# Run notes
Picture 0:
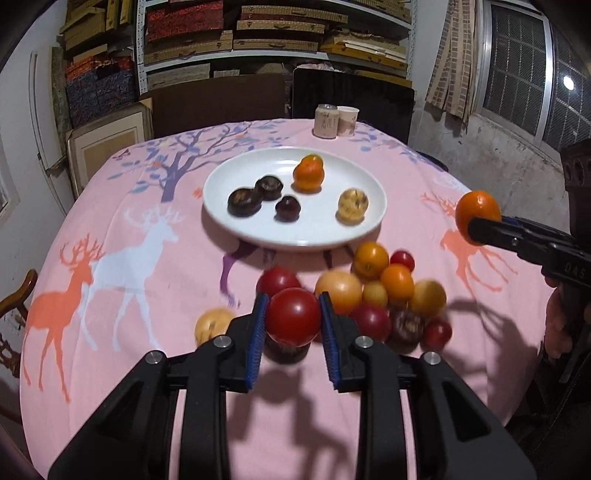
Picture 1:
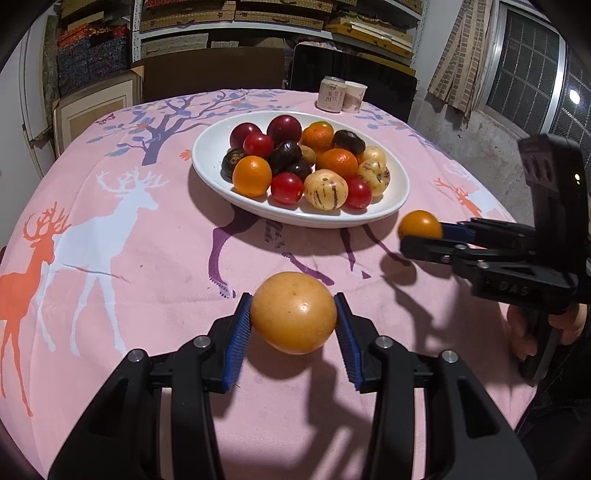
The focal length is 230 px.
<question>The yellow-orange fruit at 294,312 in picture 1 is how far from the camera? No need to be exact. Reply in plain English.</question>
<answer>Somewhere near 10 cm.</answer>
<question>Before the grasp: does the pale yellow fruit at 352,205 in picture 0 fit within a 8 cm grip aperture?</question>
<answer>Yep.</answer>
